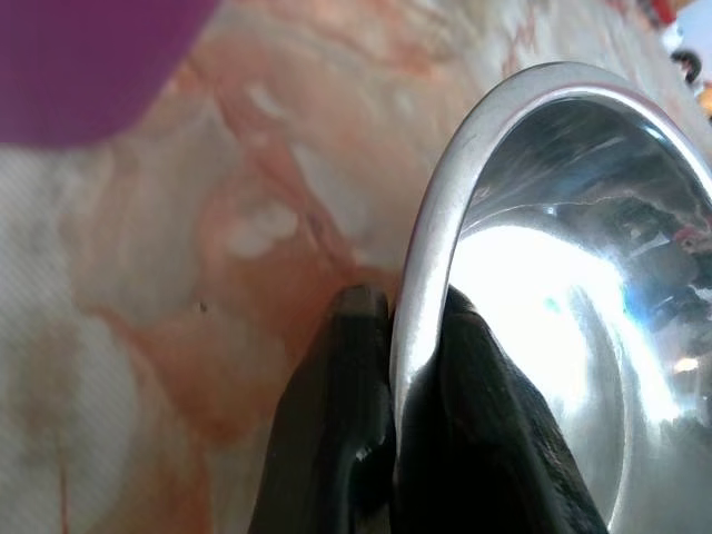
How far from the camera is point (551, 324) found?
156 millimetres

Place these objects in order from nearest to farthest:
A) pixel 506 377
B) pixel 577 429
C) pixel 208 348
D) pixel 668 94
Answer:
pixel 506 377 < pixel 208 348 < pixel 577 429 < pixel 668 94

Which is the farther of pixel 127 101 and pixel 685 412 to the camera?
pixel 685 412

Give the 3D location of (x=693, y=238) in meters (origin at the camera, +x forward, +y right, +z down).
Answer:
(0.144, 0.106, -0.009)

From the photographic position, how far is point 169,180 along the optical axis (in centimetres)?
11.5

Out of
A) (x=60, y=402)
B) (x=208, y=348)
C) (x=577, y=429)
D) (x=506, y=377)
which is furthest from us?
(x=577, y=429)

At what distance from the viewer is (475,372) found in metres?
0.06

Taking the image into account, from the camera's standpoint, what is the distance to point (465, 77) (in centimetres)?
23.1

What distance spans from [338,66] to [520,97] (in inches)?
4.08

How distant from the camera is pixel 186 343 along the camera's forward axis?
0.346 ft

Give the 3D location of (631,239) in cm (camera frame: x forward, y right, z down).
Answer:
(15.6, 9.3, -1.0)

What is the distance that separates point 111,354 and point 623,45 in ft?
1.81

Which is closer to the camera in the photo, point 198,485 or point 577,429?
point 198,485

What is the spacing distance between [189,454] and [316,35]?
0.488ft

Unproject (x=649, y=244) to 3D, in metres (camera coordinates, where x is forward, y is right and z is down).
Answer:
(0.155, 0.099, -0.008)

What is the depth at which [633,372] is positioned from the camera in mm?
166

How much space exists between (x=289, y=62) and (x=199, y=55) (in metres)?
0.03

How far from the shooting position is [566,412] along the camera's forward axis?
152mm

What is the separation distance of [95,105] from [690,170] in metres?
0.16

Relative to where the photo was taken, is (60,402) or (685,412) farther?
(685,412)

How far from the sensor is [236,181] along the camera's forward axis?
12.8 centimetres

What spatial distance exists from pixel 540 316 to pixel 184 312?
11.3cm

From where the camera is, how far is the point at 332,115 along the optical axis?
161 mm
